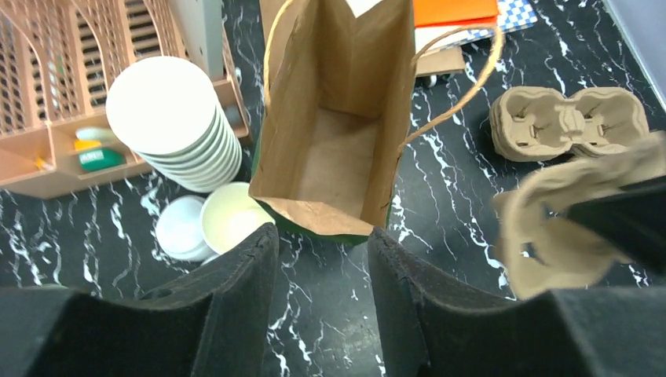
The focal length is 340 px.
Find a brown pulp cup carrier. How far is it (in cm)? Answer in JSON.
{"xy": [547, 125], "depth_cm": 50.5}
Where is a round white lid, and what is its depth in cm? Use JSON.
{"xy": [162, 101], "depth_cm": 28.0}
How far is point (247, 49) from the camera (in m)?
0.564
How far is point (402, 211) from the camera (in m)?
0.518
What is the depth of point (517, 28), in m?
0.544
